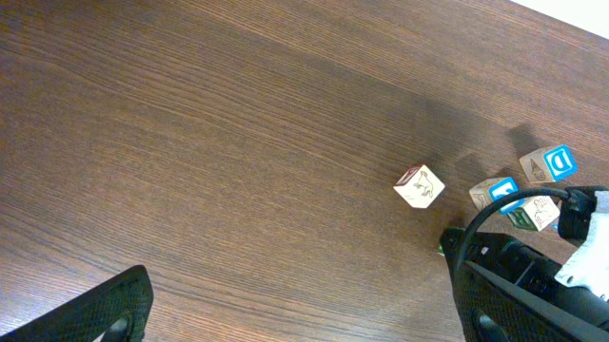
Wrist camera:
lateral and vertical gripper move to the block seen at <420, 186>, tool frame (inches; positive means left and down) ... -4, 3
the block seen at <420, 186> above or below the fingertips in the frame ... above
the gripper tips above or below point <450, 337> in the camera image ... above
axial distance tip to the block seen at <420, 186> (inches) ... 7
